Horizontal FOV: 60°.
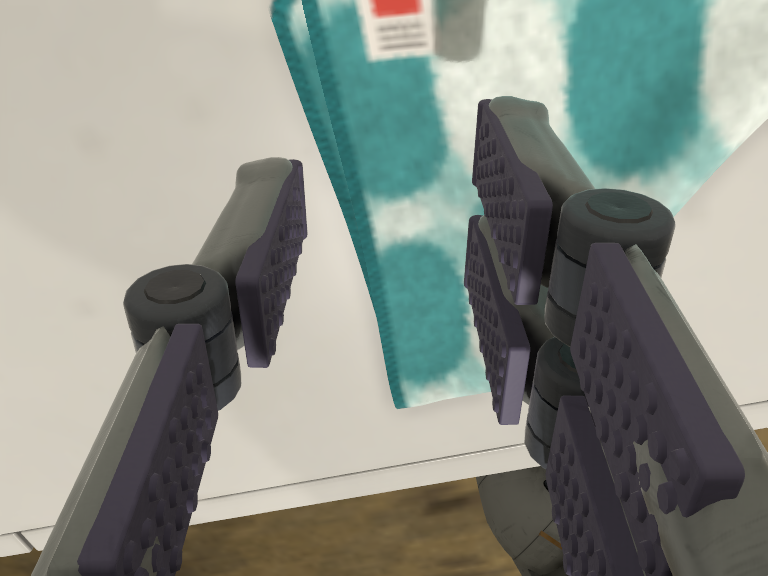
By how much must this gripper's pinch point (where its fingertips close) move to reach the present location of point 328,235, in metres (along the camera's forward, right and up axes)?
(0.111, -0.021, 0.009)

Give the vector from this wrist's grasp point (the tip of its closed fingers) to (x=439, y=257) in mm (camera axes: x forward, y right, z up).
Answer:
(108, 19, 1)

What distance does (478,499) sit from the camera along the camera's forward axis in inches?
65.08

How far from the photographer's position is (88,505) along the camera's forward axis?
6.5 cm

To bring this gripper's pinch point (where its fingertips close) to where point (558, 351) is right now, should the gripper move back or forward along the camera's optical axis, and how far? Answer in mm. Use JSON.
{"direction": "back", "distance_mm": 25}

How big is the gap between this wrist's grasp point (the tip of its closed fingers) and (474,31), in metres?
0.090

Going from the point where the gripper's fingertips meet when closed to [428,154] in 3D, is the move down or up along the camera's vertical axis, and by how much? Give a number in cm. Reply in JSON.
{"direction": "up", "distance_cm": 3.3}

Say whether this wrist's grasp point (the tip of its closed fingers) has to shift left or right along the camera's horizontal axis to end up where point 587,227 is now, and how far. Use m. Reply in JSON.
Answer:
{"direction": "right", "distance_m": 0.026}

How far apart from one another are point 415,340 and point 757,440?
200mm

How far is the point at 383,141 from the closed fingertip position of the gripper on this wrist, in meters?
0.092

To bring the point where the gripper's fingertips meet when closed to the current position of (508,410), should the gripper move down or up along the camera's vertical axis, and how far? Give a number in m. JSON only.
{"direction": "down", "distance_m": 0.031}

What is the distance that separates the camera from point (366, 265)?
9.46 inches

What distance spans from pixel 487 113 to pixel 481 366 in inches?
5.72

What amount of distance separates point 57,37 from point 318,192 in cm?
9.3

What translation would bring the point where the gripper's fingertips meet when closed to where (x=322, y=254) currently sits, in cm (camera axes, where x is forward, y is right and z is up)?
(11.6, -2.4, 0.3)

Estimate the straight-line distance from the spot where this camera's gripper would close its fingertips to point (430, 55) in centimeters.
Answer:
8.8

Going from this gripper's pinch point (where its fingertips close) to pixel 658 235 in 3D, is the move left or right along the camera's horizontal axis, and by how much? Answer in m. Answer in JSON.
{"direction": "right", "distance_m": 0.034}

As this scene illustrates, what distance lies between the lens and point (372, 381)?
0.923 ft

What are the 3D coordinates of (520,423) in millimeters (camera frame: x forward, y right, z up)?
(295, 61, -61)

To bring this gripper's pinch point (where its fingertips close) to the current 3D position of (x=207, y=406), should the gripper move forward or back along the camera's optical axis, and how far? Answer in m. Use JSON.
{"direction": "back", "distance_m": 0.038}
